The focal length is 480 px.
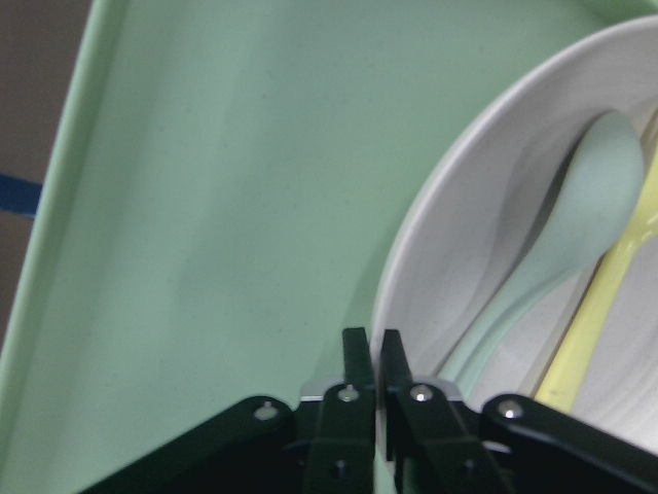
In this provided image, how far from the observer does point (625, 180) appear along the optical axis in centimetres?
18.6

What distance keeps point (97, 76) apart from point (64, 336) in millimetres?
84

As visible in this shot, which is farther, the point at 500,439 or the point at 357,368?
the point at 357,368

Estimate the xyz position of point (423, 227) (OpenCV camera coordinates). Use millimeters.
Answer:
(30, -6, 170)

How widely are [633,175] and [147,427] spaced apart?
0.683ft

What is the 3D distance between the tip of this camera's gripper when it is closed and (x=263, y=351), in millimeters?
48

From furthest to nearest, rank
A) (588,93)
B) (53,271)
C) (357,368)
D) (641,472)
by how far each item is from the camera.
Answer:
1. (588,93)
2. (53,271)
3. (357,368)
4. (641,472)

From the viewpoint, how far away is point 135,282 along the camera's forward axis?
0.162m

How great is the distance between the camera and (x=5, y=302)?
14.9 centimetres

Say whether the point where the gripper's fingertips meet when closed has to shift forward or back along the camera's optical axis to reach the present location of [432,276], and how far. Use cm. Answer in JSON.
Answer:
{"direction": "forward", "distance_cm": 2.4}

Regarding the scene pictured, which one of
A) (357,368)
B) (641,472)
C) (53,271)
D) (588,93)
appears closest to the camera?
(641,472)

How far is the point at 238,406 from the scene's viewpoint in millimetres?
111

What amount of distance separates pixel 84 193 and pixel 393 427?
11.5 cm

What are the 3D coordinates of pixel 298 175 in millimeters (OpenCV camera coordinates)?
(-14, -25, 171)

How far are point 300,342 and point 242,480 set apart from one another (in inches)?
3.47

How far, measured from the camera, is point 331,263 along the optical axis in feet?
0.610

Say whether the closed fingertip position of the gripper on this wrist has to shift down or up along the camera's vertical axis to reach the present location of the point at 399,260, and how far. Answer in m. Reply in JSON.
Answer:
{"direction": "up", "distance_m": 0.033}

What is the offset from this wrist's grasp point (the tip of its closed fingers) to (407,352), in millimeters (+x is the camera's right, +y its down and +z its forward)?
(16, 3, 27)

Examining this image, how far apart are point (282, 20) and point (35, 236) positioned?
10.2cm

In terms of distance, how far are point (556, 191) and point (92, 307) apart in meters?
0.180

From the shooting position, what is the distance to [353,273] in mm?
190

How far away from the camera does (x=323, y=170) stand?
0.174 meters

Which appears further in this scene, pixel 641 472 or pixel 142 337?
pixel 142 337

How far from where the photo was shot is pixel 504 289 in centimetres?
19.9

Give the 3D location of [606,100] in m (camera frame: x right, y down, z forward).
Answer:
(0.101, -0.054, 0.180)

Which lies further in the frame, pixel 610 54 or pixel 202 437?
pixel 610 54

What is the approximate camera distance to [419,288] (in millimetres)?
181
